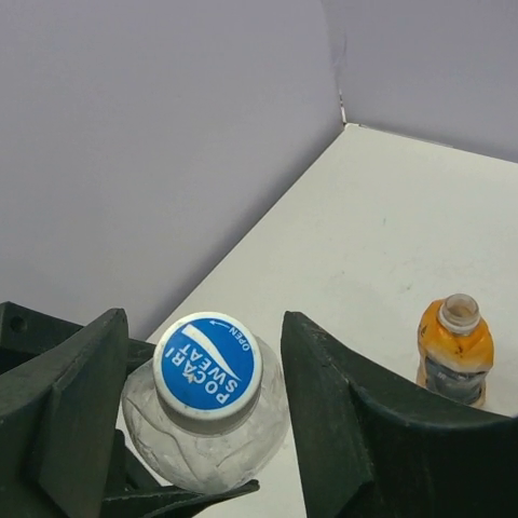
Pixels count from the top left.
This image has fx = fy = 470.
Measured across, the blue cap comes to 0.028 metres.
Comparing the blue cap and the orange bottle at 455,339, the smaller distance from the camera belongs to the blue cap.
